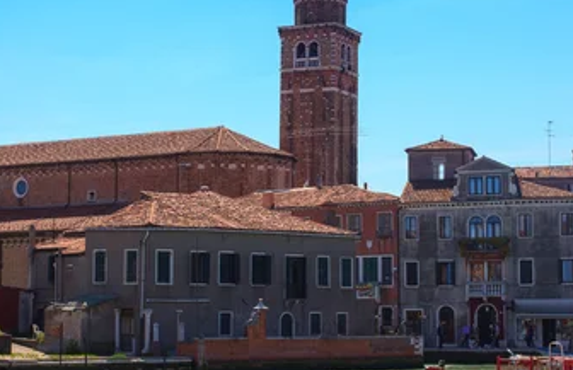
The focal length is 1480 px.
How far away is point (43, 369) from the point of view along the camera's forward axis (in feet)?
140

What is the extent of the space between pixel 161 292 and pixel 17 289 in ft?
28.7

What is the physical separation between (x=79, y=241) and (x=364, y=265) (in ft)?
38.2

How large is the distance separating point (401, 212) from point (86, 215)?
548 inches

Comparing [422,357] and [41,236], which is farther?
[41,236]

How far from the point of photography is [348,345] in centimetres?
4967

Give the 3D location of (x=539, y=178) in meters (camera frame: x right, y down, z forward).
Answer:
(10.36, -0.28, 60.31)

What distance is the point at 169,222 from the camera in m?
50.2

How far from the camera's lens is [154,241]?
49.7 m

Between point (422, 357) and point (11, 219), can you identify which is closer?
point (422, 357)

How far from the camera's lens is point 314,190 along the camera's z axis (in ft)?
209

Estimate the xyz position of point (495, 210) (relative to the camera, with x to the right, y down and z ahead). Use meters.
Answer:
(8.19, 1.00, 57.86)

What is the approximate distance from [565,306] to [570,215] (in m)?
3.47

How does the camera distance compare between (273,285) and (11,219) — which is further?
(11,219)

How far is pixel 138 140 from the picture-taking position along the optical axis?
68.0m

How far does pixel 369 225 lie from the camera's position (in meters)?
59.9

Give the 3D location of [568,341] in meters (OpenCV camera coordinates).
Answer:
(10.58, 5.88, 55.29)

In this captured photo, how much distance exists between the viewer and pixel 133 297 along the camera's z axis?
4955 centimetres

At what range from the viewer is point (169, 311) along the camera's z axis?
4976cm

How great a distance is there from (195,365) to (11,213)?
23.1m

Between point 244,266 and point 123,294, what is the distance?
451 centimetres
